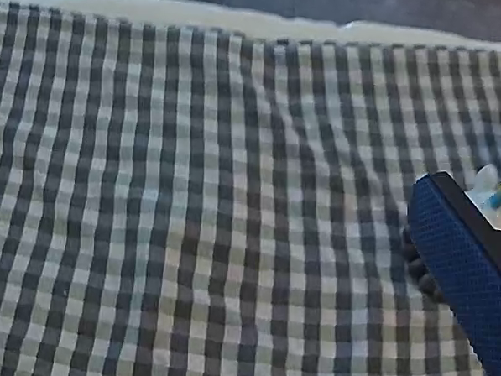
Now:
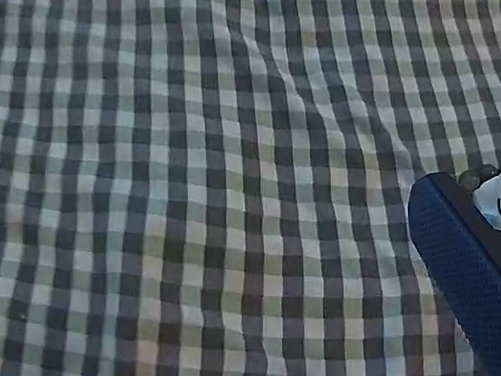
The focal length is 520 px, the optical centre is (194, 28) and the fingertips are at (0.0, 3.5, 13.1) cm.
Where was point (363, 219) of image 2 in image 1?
[340, 233]
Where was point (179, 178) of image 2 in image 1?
[196, 190]
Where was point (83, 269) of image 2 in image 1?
[116, 258]
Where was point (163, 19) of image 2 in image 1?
[188, 64]
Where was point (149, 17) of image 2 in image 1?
[177, 61]
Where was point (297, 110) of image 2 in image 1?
[293, 143]
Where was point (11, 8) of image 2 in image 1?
[61, 45]
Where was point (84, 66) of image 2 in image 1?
[122, 98]
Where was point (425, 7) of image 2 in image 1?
[405, 66]
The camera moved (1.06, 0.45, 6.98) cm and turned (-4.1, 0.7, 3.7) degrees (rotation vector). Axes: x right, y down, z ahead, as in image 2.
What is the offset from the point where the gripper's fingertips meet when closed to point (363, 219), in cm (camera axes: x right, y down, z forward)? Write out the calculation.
Match in image 1: (340, 233)
Lens distortion: too large to triangulate
Depth ≈ 23.3 cm
Right of the camera ≈ 8.3 cm
Down from the camera ≈ 9.4 cm
Offset = (right, down, depth) - fingertips = (8.3, 9.4, 23.3) - (0.0, 3.5, 13.1) = (8.3, 5.9, 10.2) cm
Between the fingers? no
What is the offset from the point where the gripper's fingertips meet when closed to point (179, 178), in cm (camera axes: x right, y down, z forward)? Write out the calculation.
Match in image 1: (196, 190)
Lens distortion: too large to triangulate
Depth ≈ 24.4 cm
Right of the camera ≈ -0.7 cm
Down from the camera ≈ 7.3 cm
Offset = (right, down, depth) - fingertips = (-0.7, 7.3, 24.4) - (0.0, 3.5, 13.1) = (-0.7, 3.8, 11.3) cm
Between the fingers? no
